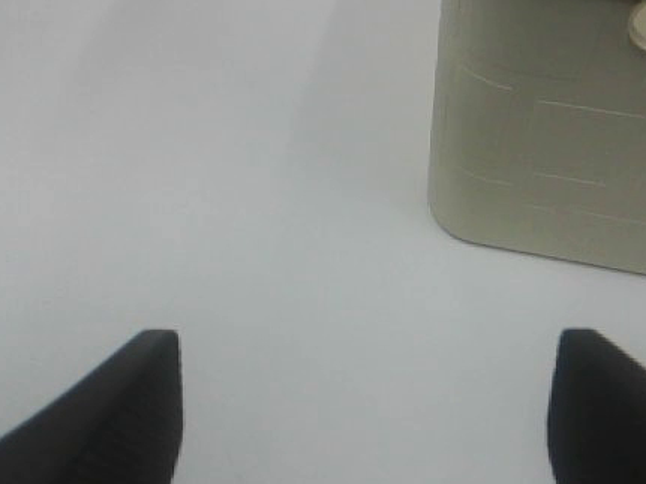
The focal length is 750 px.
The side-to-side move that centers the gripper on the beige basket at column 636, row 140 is 117 millimetres to the right.
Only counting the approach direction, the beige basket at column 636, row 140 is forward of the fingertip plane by 197 millimetres.
